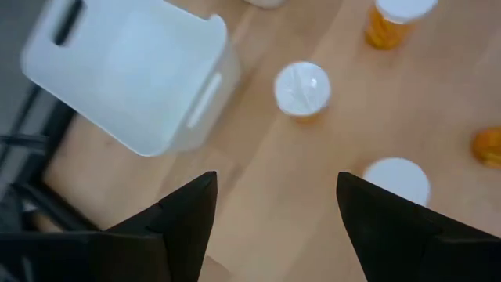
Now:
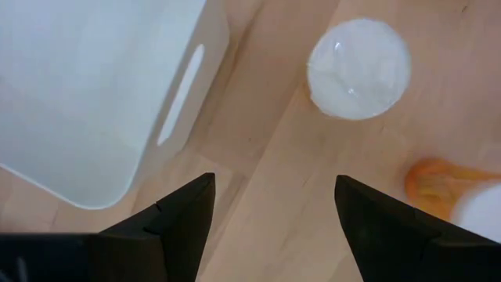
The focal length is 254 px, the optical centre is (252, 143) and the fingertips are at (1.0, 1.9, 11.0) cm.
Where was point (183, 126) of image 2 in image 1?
[205, 125]
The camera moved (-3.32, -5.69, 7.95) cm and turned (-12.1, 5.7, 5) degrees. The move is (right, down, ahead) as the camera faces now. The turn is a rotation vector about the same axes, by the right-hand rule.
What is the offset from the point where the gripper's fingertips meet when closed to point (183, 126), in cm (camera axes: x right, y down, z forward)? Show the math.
Same point in image 1: (205, 125)
Lens distortion: small
Without the rotation = (205, 125) rotated by (12.1, -5.7, -5) degrees = (172, 74)
Parallax in y = 74 - 126 = -52 px
Pixels from centre = 74 - 143 = -69 px
Depth = (focal length * move down - pixels from centre * move ahead) / parallax = (254 * (-5.69) - (-69) * 7.95) / (-52) = (-1445.26 - (-548.55)) / (-52) = -896.71 / (-52) = 17.2 cm
Right of the camera = (x - centre x) * depth / focal length = (183 - 252) * 17.2 / 254 = -4.7 cm
Down from the camera = (y - centre y) * depth / focal length = (126 - 143) * 17.2 / 254 = -1.2 cm
Offset = (right, down, depth) - fingertips = (-4.7, -1.2, 17.2) - (1.0, 1.9, 11.0) = (-5.7, -3.1, 6.2) cm
Between the fingers? no
